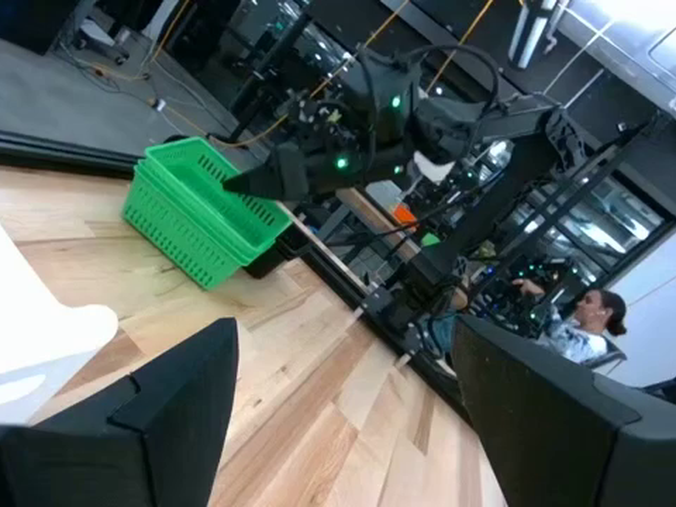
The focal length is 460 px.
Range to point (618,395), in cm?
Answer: Point (618,395) sits about 6.9 cm away.
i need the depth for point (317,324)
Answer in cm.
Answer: 63.5 cm or so.
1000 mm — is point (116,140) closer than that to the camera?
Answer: No
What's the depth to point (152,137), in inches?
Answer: Somewhere near 125.8 in.
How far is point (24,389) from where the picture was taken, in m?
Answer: 0.188 m or so.
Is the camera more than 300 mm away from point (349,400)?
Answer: Yes
